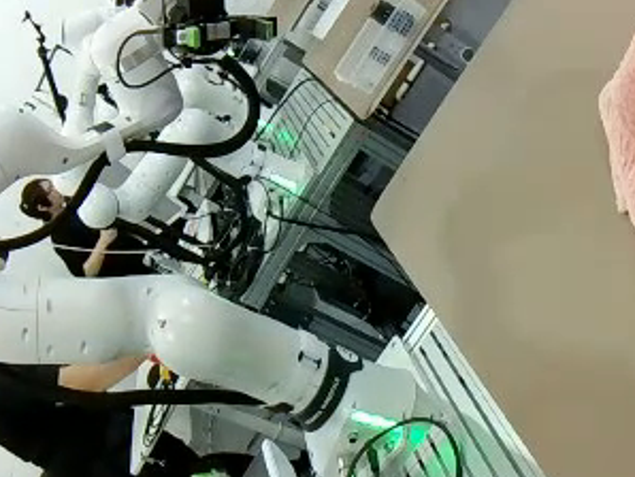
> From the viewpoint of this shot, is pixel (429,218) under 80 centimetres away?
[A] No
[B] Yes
A
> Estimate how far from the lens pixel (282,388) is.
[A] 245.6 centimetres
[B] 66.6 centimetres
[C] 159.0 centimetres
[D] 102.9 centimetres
D
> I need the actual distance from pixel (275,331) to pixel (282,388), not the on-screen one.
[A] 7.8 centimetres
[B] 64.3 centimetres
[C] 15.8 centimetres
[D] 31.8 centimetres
A
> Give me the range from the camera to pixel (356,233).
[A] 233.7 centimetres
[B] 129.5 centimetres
A
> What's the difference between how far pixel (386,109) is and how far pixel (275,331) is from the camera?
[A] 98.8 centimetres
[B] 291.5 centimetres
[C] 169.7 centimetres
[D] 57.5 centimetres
A
